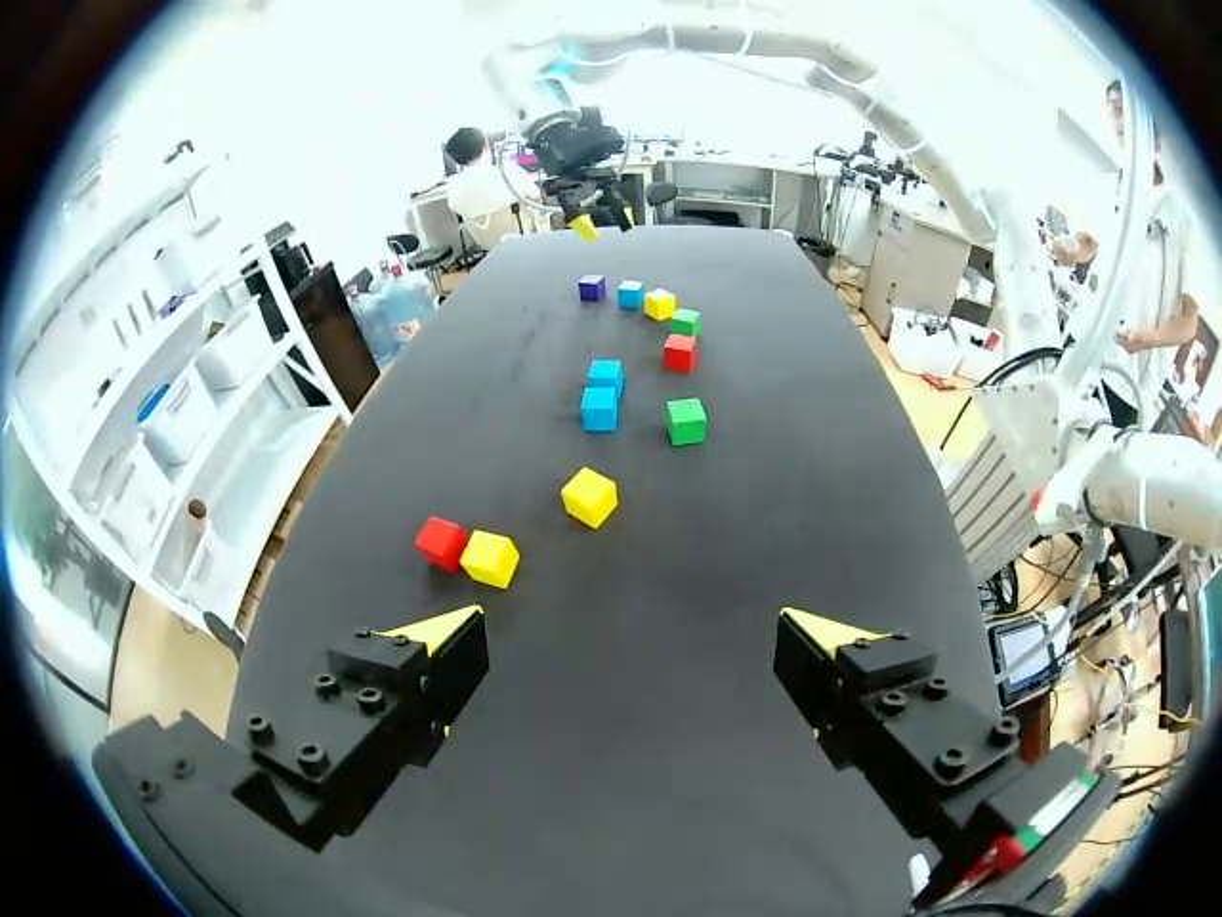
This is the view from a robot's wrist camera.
Do you know how wide the yellow cube seen at (x=592, y=497) is? Spell it out.
Four centimetres.
Which one is farther, camera-wise: the yellow cube seen at (x=592, y=497) or the blue cube seen at (x=600, y=402)?
The blue cube.
which one is more distant the red cube seen at (x=443, y=539) or the green cube seen at (x=684, y=415)
The green cube.
